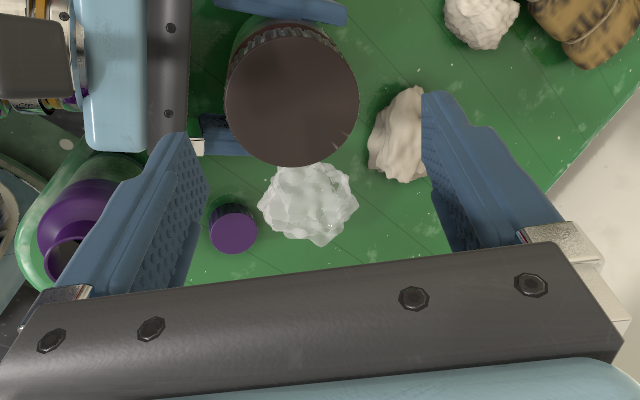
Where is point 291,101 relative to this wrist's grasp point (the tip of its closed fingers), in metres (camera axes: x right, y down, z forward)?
(-0.009, -0.027, 0.039)

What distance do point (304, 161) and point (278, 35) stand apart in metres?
0.06

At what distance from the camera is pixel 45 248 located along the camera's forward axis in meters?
0.20

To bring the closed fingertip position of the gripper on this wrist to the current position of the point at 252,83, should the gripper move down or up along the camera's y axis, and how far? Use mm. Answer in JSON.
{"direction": "up", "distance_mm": 33}

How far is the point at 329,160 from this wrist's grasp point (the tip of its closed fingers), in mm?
193

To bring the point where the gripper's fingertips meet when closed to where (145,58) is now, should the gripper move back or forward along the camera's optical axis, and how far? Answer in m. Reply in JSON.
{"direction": "forward", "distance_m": 0.040}

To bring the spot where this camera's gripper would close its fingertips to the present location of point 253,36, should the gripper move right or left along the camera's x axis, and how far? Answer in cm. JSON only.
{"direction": "left", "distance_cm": 2.9}

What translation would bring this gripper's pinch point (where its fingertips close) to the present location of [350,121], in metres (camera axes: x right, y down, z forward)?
(0.021, -0.019, 0.049)

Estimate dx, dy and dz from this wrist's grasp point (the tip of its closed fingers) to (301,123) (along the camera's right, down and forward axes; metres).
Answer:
(-0.005, -0.017, 0.046)

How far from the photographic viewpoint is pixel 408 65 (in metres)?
0.34

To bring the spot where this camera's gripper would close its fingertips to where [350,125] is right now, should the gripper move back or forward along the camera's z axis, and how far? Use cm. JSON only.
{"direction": "forward", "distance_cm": 5.0}

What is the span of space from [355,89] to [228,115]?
0.06m

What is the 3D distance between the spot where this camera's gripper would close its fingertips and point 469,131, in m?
0.06

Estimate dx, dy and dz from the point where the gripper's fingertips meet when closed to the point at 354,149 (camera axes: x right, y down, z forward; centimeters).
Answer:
(3.6, -2.3, 19.6)

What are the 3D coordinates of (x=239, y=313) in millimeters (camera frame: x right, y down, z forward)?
(-13, 19, 64)

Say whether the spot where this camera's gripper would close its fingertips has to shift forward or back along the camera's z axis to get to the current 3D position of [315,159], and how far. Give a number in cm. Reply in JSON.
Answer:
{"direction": "forward", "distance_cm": 5.8}

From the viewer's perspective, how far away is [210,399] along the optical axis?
0.05 meters

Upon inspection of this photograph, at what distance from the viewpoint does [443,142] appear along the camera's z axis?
0.11 meters

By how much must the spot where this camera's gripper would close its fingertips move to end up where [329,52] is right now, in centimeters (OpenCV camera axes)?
(0.9, -4.7, 2.9)

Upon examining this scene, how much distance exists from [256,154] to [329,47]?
0.06m
